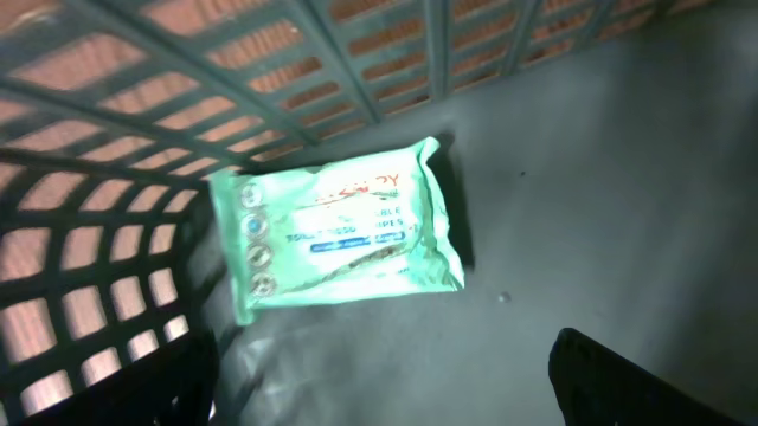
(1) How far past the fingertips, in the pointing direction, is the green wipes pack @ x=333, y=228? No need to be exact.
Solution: 10cm
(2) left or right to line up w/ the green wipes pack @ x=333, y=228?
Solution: Left
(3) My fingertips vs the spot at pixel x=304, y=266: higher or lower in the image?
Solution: Lower
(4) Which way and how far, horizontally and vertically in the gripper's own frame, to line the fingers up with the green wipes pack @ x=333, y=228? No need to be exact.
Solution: Left by 2cm, then down by 2cm
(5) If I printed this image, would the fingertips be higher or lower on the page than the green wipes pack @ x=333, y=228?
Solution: Lower
